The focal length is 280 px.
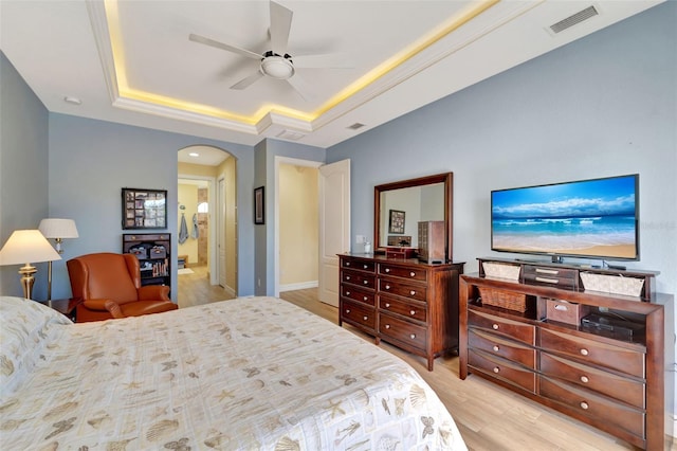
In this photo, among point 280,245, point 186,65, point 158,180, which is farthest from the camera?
point 280,245

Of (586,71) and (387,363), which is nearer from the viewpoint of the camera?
(387,363)

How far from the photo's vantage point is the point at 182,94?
330cm

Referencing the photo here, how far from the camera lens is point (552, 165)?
2.24 meters

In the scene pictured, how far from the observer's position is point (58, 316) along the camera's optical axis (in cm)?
171

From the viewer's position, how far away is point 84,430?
0.81 m

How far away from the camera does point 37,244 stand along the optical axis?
2104 millimetres

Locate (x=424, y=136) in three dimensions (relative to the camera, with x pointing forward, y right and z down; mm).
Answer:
(3217, 985, -1022)

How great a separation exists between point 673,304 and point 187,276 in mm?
8027

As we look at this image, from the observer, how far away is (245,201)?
4.72m

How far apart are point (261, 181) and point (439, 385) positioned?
3.57m

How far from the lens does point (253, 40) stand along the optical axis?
2.34 metres

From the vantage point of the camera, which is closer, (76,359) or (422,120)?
(76,359)

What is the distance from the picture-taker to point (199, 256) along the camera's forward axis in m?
8.91

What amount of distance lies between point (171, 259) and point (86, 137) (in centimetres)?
184

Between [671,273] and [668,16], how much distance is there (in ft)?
5.22

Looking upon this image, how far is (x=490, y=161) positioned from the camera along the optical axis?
2627 mm

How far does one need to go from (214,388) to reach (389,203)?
2957 millimetres

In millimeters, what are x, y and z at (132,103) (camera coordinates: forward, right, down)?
(3221, -2354, -1398)

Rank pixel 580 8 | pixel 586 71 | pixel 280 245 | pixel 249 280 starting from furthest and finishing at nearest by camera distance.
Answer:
pixel 280 245, pixel 249 280, pixel 586 71, pixel 580 8

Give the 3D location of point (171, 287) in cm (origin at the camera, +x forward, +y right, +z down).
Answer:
(398, -235, 87)

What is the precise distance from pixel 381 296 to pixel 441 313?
646mm

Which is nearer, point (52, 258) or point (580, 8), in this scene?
point (580, 8)
